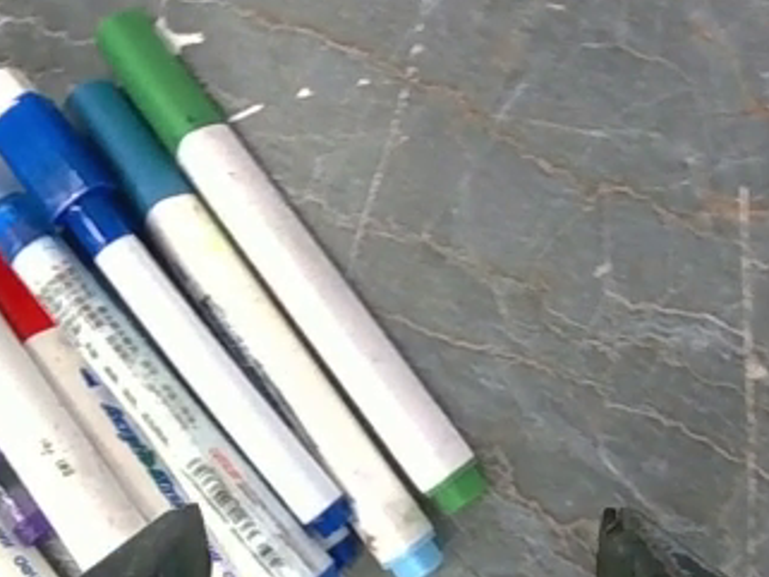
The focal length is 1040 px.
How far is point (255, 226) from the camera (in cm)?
20.8
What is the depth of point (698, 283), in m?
0.206
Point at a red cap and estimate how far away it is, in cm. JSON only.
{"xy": [13, 300], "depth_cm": 21.4}
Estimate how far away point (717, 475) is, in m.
0.208
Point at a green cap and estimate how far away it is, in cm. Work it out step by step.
Pixel: (168, 96)
Edge pixels: (113, 16), (193, 129)
Size in pixels = sqrt((193 - 113)^2 + (129 - 16)^2) = 138 px
Actual size: about 2.9 cm
Depth = focal length * actual size / size in pixels = 1040 * 2.9 / 138 = 21.9 cm
